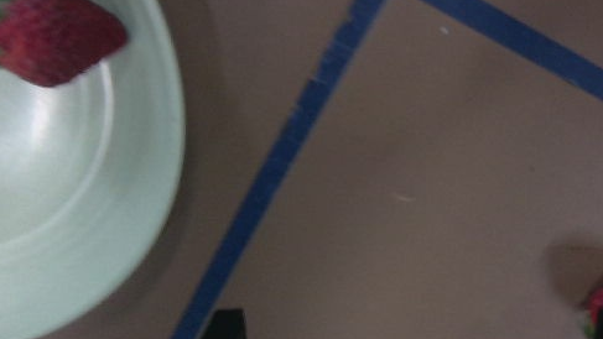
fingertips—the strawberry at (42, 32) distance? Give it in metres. 0.133 m
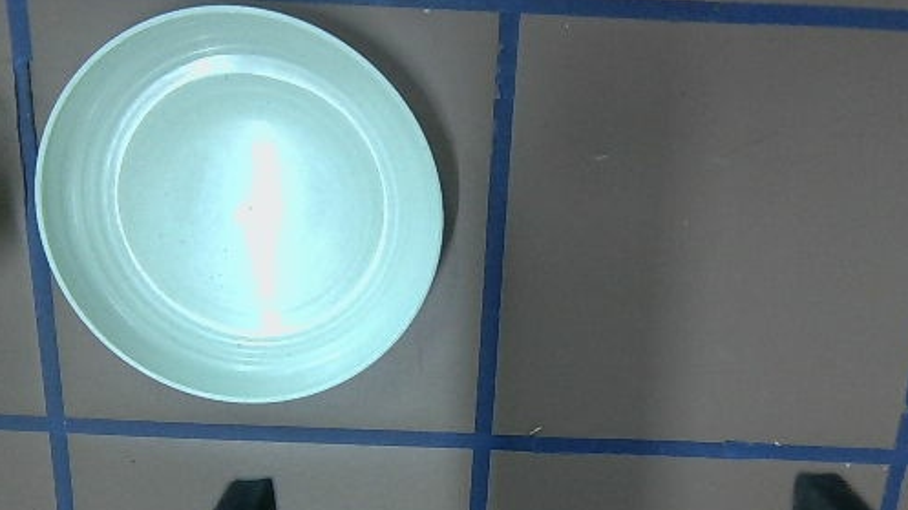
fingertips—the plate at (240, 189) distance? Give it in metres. 0.318 m
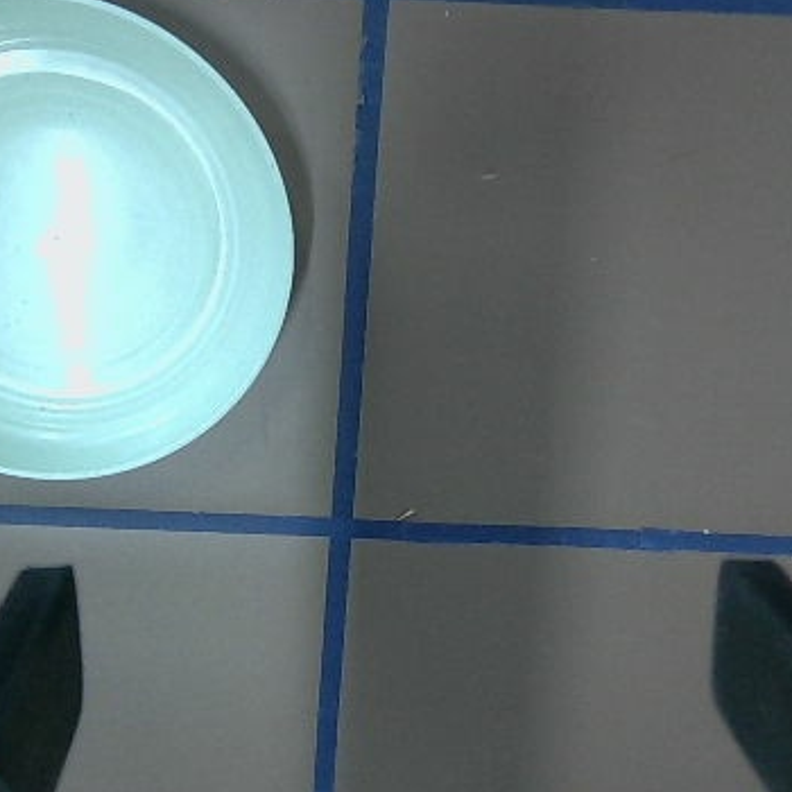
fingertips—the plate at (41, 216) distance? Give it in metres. 0.317 m
